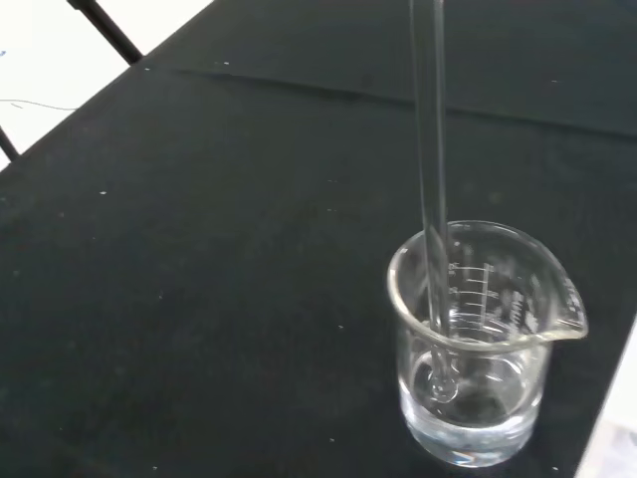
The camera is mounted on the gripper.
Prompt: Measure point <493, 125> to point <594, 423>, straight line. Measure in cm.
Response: approx. 24.7 centimeters

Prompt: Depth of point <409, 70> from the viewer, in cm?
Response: approx. 53.9 centimeters

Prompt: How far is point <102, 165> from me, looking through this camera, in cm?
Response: approx. 49.2 centimeters

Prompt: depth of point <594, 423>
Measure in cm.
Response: approx. 29.4 centimeters

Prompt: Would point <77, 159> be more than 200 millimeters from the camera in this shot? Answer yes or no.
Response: yes

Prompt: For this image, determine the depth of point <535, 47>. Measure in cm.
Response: approx. 54.0 centimeters

